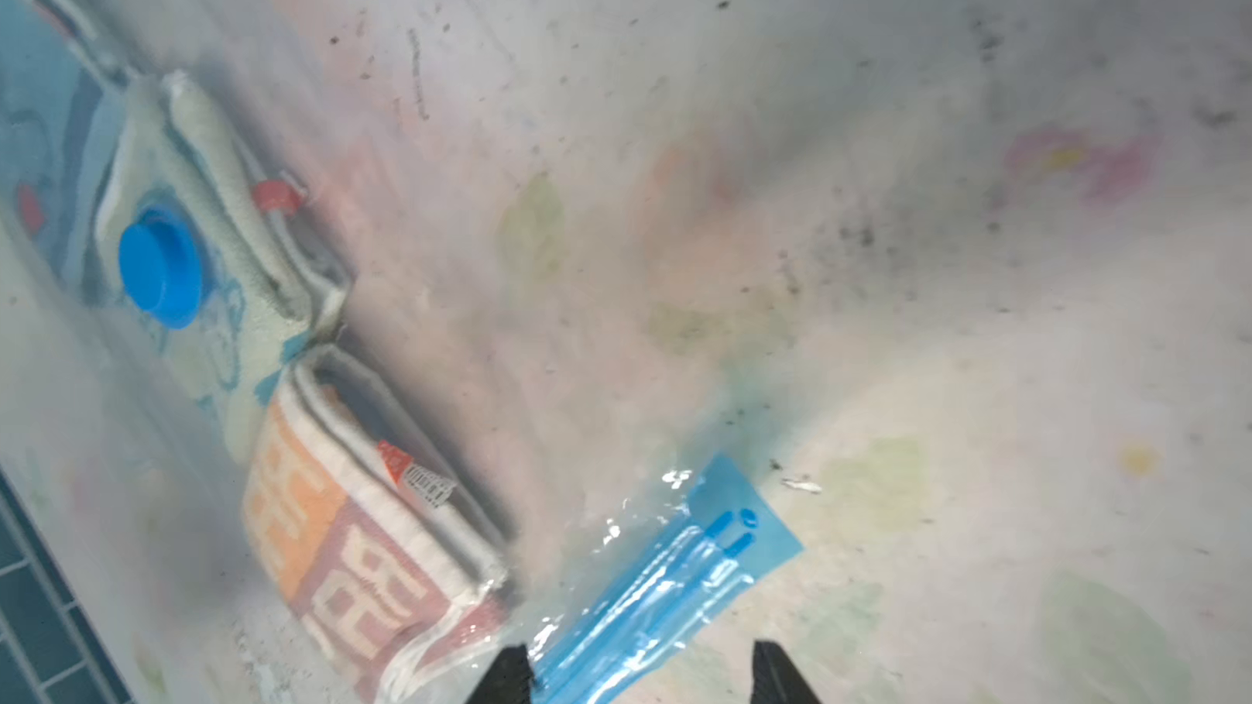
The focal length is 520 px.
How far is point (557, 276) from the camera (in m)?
0.191
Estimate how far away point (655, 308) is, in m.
0.177
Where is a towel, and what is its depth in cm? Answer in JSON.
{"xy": [375, 544], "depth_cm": 23.1}
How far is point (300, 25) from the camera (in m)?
0.215
